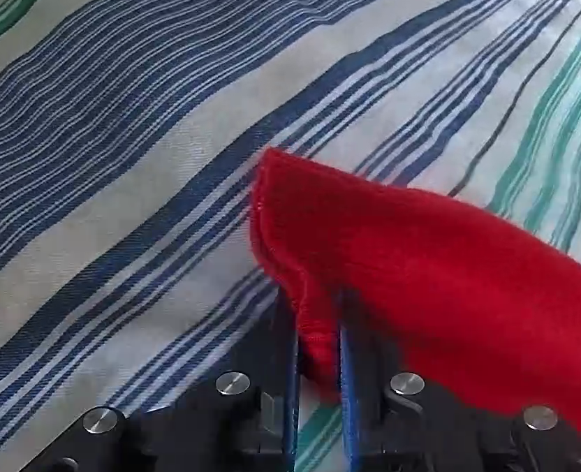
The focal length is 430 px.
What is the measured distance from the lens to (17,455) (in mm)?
74

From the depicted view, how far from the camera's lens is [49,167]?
92 millimetres

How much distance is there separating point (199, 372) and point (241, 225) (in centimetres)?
3.8

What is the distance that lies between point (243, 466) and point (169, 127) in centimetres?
8.0

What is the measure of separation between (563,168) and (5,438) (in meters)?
0.219

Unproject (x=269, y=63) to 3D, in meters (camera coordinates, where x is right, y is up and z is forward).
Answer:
(-0.007, 0.050, 0.119)

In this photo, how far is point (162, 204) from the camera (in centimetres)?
9.9

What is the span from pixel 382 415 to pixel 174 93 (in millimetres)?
90

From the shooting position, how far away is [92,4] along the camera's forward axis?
10.2cm

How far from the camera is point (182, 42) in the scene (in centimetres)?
11.0

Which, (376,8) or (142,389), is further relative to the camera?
(376,8)

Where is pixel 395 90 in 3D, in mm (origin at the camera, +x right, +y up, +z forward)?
(35, 48, 136)

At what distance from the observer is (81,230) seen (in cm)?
9.1

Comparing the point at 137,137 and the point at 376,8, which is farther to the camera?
the point at 376,8

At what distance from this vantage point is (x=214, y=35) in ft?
0.375

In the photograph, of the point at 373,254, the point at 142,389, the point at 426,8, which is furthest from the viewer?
the point at 426,8

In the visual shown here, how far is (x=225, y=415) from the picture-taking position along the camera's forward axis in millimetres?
72

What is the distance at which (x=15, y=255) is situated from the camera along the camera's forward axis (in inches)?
3.34

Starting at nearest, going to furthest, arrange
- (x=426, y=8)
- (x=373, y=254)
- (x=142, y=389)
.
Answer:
(x=142, y=389) → (x=373, y=254) → (x=426, y=8)

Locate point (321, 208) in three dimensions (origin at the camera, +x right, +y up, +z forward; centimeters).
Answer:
(0.8, 0.7, 11.4)

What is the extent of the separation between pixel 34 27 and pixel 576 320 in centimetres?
20.1

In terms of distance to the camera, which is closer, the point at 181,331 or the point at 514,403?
the point at 181,331

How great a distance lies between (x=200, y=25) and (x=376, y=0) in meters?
0.070
